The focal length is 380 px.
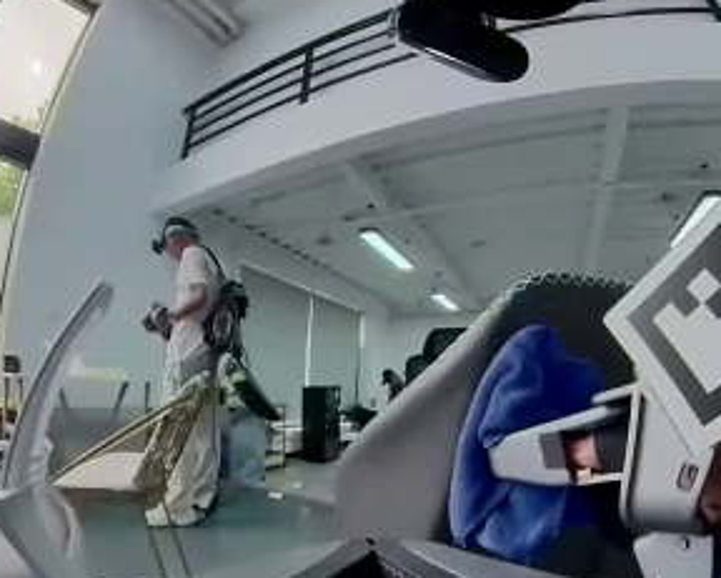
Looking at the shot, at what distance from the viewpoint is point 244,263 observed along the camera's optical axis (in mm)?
4856

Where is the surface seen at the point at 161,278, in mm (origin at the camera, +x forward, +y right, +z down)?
(3766, -2105, -150)

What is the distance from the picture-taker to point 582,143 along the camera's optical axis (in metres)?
2.791

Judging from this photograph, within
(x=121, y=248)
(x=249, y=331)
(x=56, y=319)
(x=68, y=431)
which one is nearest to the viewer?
(x=68, y=431)

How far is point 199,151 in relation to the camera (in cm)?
353.8

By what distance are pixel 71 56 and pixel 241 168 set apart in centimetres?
235.0

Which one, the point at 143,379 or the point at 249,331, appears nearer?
the point at 143,379

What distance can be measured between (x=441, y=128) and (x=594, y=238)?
273.4 centimetres

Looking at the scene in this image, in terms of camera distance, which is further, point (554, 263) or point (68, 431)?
point (554, 263)

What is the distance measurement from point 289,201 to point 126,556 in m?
3.587

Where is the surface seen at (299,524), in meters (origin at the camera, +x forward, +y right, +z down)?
(2.140, -0.412, 1.526)

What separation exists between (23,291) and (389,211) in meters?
3.398

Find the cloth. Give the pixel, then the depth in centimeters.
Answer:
(501,514), 20.7 centimeters

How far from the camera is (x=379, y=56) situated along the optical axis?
2944 mm

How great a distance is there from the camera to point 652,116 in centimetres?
233.6

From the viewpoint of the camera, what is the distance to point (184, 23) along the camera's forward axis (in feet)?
13.305

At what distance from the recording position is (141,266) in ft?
11.703

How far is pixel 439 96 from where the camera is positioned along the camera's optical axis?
2.371 meters
